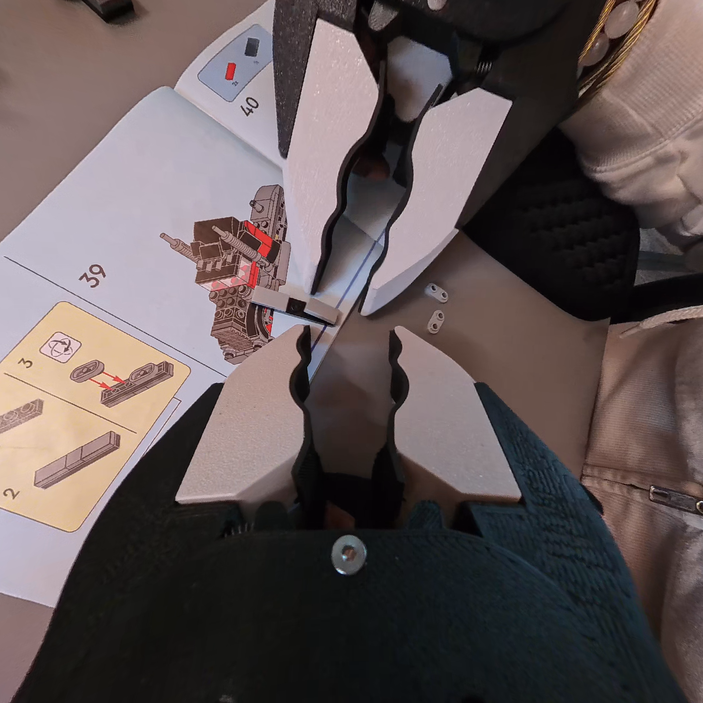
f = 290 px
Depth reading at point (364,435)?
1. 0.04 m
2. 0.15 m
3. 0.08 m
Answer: 2.
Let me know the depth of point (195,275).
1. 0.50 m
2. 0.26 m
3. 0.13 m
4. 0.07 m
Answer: 3.
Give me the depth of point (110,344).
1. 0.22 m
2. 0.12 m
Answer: 2.
